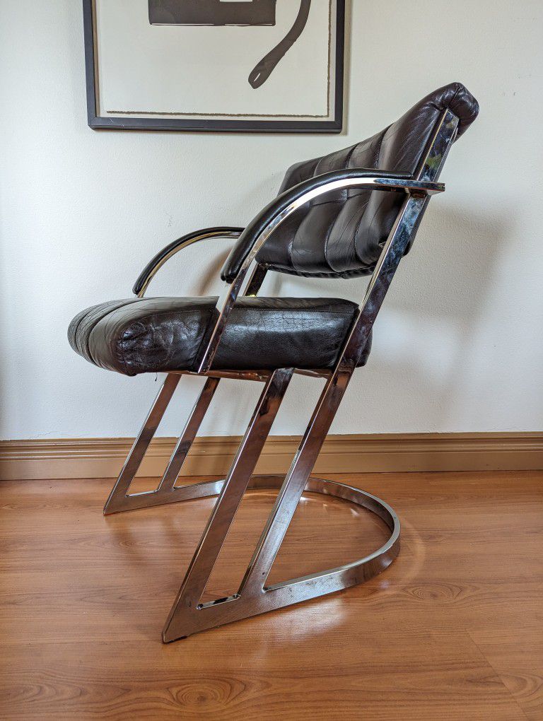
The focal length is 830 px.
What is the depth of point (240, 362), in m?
1.181
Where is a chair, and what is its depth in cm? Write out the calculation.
Position in the image: (281, 343)
Opposite edges: (164, 637), (454, 83)
Span in pixels = sqrt((454 - 164)**2 + (637 - 83)**2) = 625 px
Real span ~ 93.1 cm
Distance = focal length * real span / span in pixels = 830 * 93.1 / 625 = 123.6 cm
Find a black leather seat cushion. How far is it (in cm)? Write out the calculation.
Position in the image: (189, 325)
Opposite edges: (68, 336), (370, 340)
Span in pixels = sqrt((370 - 68)**2 + (340 - 336)**2) = 302 px
Real span ~ 42.7 cm
Distance = focal length * real span / span in pixels = 830 * 42.7 / 302 = 117.4 cm
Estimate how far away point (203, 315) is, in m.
1.143
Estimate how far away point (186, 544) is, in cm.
142.4
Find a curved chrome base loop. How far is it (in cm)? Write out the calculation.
Position in the image: (292, 586)
Opposite edges: (165, 627), (394, 512)
Span in pixels = sqrt((394 - 165)**2 + (627 - 512)**2) = 256 px
Real span ~ 37.9 cm
Distance = focal length * real span / span in pixels = 830 * 37.9 / 256 = 122.9 cm
